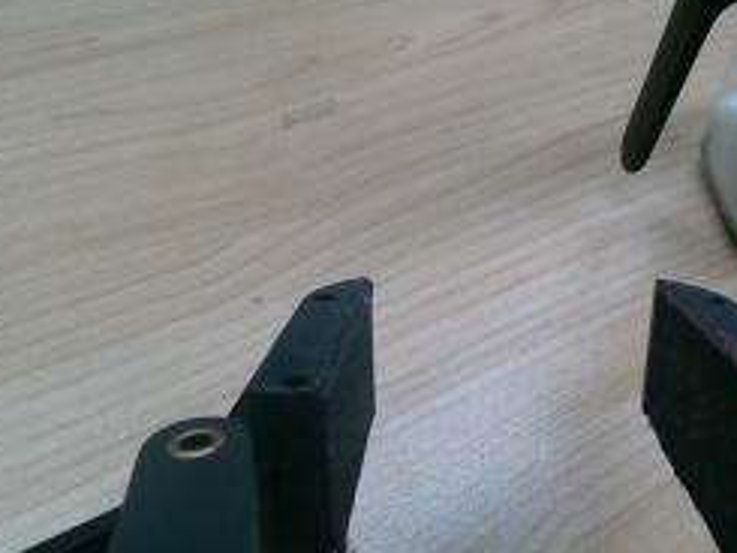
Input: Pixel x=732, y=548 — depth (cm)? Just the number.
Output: 7.2
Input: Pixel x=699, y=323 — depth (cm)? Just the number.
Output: 8.3
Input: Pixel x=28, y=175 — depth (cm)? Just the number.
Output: 22.4
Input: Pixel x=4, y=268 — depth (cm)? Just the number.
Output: 19.3
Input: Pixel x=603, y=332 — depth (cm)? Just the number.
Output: 16.4
